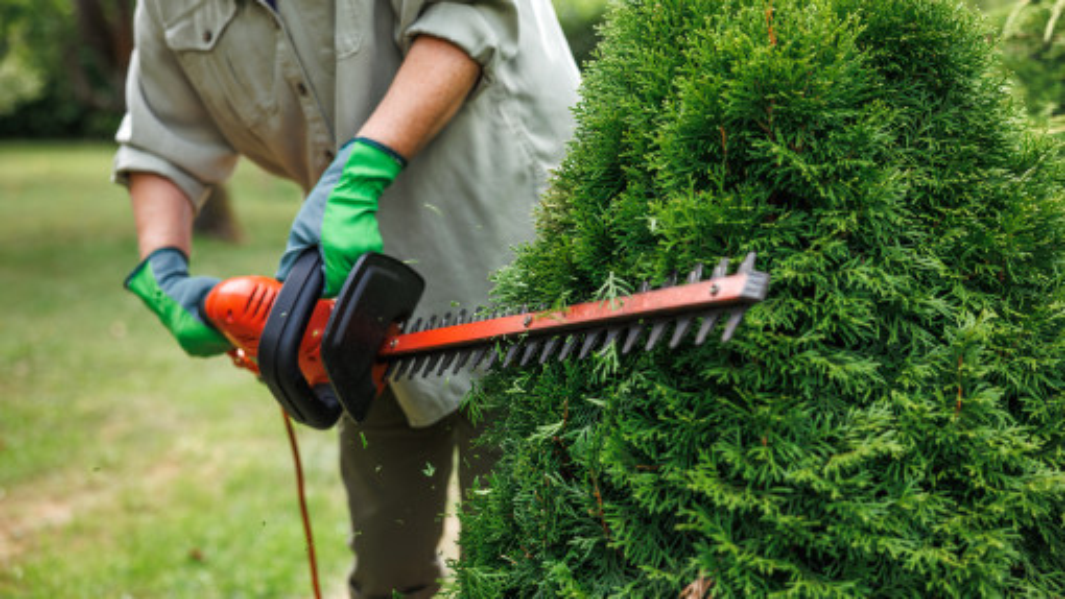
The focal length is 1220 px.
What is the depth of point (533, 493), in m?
1.222
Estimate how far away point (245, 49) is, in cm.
170.7
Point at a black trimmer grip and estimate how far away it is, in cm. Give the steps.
Pixel: (289, 345)
Opposite edges: (297, 259), (301, 422)
Apparent span = sqrt((301 - 297)^2 + (422 - 259)^2) = 163 px
Physical span: about 19.3 cm
Distance = focal length * physical span / apparent span = 1220 * 19.3 / 163 = 144.5 cm
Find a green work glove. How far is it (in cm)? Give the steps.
Pixel: (343, 211)
Opposite edges: (282, 278), (379, 145)
Apparent span = sqrt((379 - 282)^2 + (278 - 145)^2) = 165 px
Physical span: about 20.8 cm
Distance = focal length * physical span / apparent span = 1220 * 20.8 / 165 = 153.8 cm
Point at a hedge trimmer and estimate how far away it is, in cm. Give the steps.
Pixel: (397, 345)
Opposite edges: (234, 345), (765, 295)
Apparent span = sqrt((765 - 234)^2 + (345 - 295)^2) = 533 px
Physical span: about 61.5 cm
Distance = focal length * physical span / apparent span = 1220 * 61.5 / 533 = 140.8 cm
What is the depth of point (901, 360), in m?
1.124
